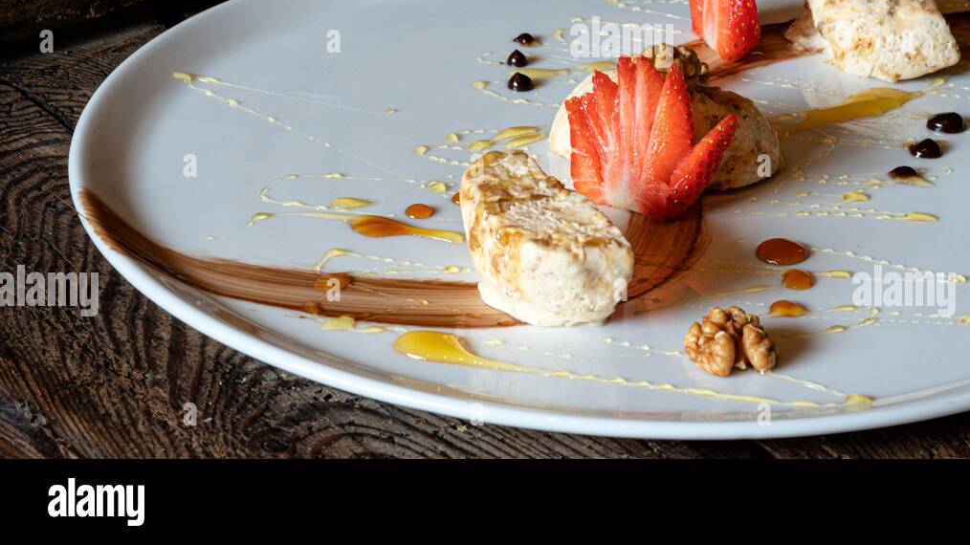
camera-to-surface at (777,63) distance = 694 mm
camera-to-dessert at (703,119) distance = 625 mm
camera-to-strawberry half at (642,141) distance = 603 mm
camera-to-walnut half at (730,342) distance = 541 mm
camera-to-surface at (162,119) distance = 644 mm
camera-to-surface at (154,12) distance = 742 mm
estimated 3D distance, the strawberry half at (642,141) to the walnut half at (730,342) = 81 mm
